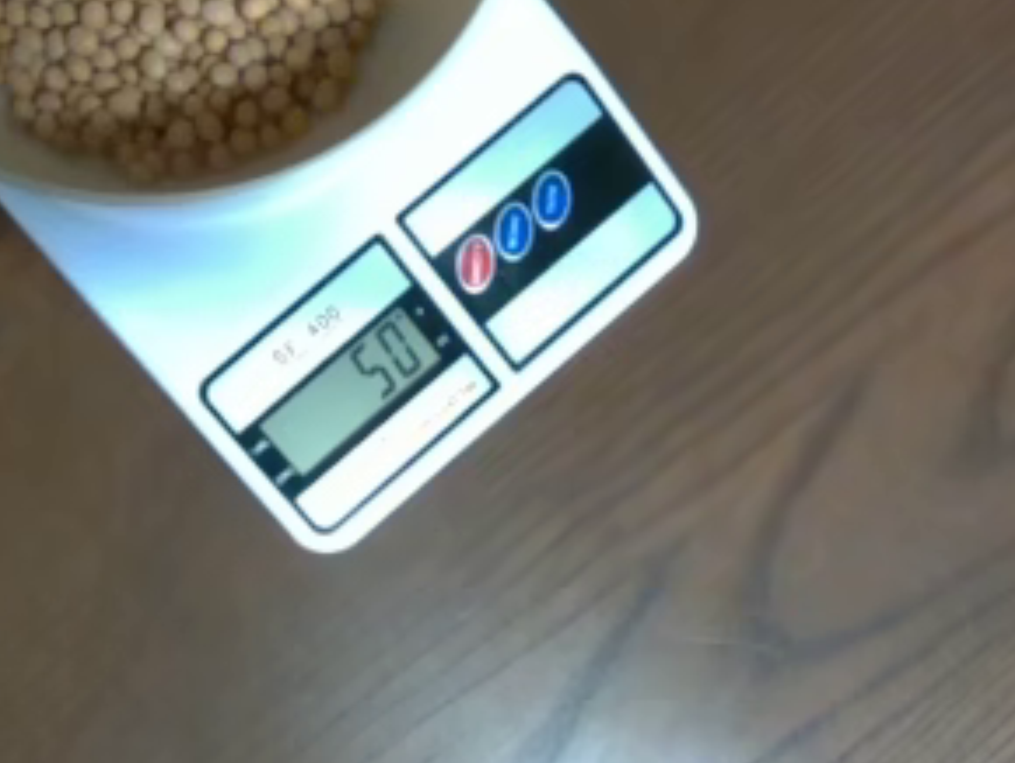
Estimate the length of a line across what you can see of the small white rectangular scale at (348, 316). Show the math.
True size ≈ 15.1 cm
Edges: (158, 380), (566, 27)
Apparent size = √((566 - 158)² + (380 - 27)²) = 540 px
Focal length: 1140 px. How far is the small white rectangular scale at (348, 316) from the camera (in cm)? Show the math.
Depth = focal length · true size / apparent size = 1140 · 15.1 / 540 = 31.9 cm
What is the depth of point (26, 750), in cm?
33.0
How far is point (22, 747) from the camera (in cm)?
33.0
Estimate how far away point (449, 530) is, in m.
0.34
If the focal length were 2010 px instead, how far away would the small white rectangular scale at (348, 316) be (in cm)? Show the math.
Depth = focal length · true size / apparent size = 2010 · 15.1 / 540 = 56.2 cm
